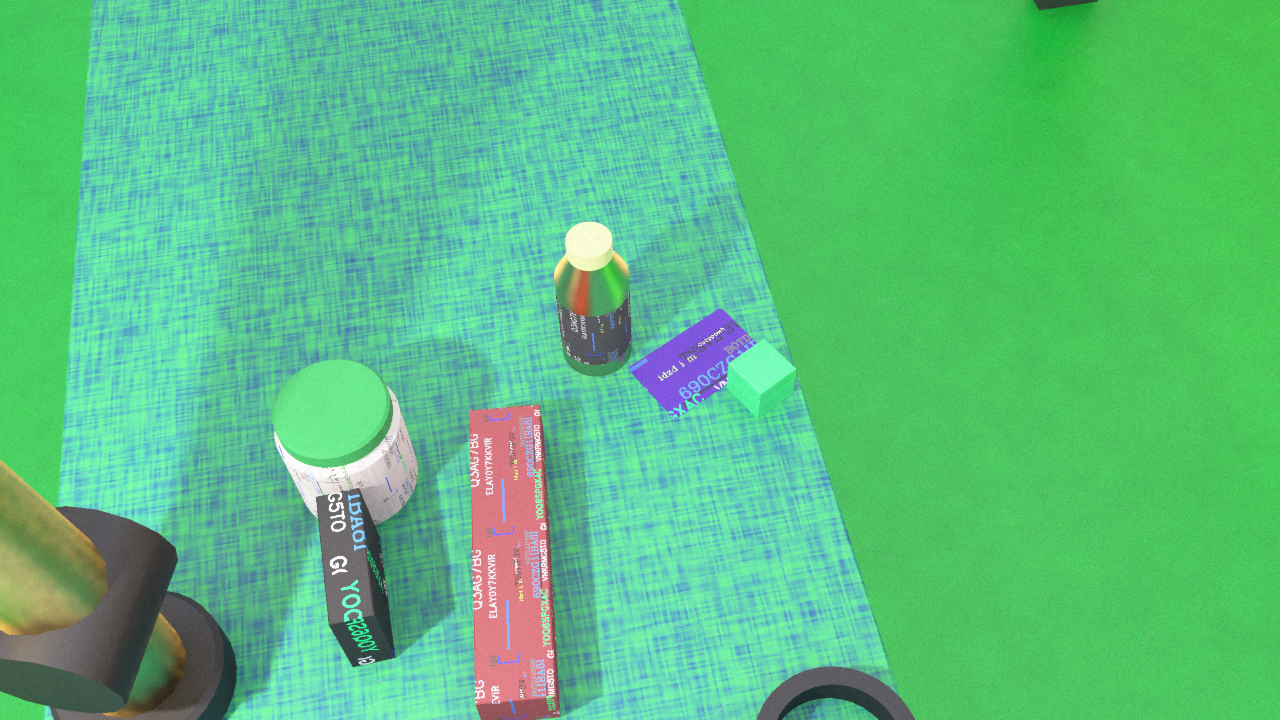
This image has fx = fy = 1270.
Report the depth value at the block at [761, 378]. [cm] Tell me briefly.

Roughly 85.7 cm from the viewpoint.

Report the depth value at the card at [692, 363]. [cm] Tell me briefly.

Roughly 90.3 cm from the viewpoint.

Report the depth value at the spot at pixel [1201, 431]. [cm] Tell me briefly.

Roughly 164.2 cm from the viewpoint.

Report the depth value at the box at [512, 567]. [cm] Tell me briefly.

Roughly 77.7 cm from the viewpoint.

Report the depth value at the jar at [345, 436]. [cm] Tell me briefly.

Roughly 76.4 cm from the viewpoint.

